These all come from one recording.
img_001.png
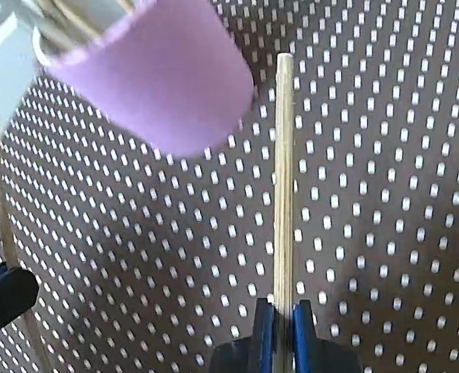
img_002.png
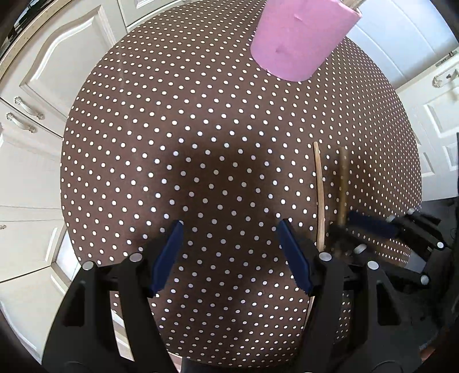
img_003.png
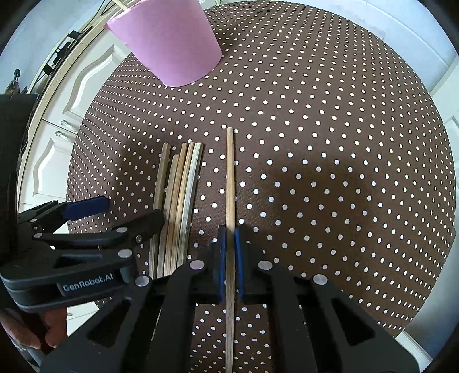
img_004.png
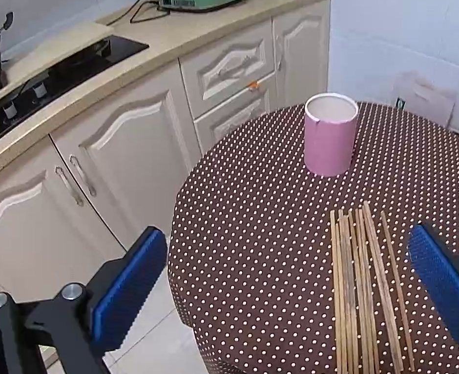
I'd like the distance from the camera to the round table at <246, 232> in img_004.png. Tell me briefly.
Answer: Somewhere near 41.8 cm.
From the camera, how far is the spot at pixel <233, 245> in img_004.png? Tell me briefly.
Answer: Approximately 40.5 cm.
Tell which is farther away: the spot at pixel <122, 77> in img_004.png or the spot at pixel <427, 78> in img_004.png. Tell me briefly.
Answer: Probably the spot at pixel <427, 78> in img_004.png.
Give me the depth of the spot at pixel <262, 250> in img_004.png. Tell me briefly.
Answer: 39.3 cm.
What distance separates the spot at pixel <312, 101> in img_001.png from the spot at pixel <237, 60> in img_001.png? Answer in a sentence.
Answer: It's about 4.8 cm.
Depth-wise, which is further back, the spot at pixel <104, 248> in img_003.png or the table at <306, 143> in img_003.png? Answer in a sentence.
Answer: The farther one is the table at <306, 143> in img_003.png.
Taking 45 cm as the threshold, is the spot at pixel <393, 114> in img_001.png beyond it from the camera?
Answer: nope
